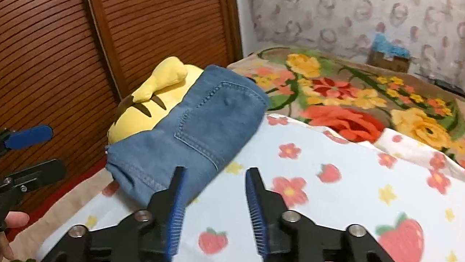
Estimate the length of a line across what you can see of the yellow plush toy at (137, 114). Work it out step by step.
Real size ≈ 34.6 cm
Opposite edges: (109, 143), (187, 64)
Size in the image = sqrt((187 - 109)^2 + (143 - 64)^2) = 111 px
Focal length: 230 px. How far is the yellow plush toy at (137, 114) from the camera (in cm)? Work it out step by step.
Depth = focal length * real size / size in the image = 230 * 34.6 / 111 = 71.7 cm
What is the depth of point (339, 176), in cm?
30.1
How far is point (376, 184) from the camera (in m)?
0.270
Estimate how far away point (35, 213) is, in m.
0.579
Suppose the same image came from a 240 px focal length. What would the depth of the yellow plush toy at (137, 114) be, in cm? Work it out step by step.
Depth = focal length * real size / size in the image = 240 * 34.6 / 111 = 74.8 cm
